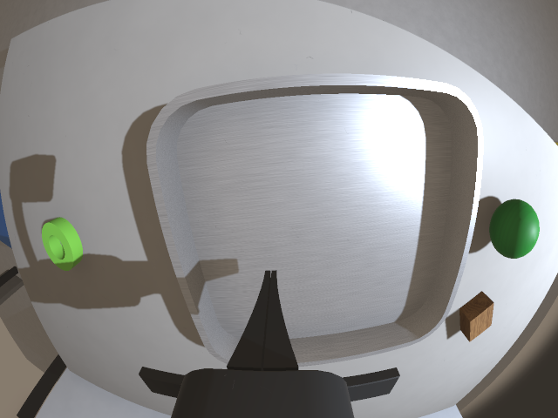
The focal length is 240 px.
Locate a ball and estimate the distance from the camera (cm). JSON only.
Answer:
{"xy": [513, 228], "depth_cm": 15.2}

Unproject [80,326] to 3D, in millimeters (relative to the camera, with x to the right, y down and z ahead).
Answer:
(-327, 195, 256)

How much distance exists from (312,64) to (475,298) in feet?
1.168

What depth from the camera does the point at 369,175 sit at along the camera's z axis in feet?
0.601

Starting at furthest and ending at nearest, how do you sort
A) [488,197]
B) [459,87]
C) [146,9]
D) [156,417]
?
[156,417] > [488,197] > [459,87] > [146,9]

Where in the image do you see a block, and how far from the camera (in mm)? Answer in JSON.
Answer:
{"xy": [476, 315], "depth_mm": 214}

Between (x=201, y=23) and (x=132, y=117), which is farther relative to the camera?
(x=132, y=117)

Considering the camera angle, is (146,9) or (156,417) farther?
(156,417)

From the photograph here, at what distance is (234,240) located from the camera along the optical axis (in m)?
0.200

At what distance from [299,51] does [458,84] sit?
155mm

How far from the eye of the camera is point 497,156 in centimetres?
17.8

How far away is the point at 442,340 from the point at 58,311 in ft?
2.068

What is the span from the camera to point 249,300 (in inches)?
8.72

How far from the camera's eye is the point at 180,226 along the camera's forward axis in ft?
0.577

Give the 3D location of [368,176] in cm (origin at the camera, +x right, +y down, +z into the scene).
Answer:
(7.3, -2.7, 18.3)

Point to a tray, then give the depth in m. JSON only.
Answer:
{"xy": [319, 206], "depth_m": 0.191}

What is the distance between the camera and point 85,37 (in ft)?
0.444

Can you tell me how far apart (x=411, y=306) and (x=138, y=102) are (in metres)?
0.353

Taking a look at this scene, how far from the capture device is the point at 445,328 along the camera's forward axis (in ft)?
0.838

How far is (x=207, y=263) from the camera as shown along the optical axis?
0.208 metres
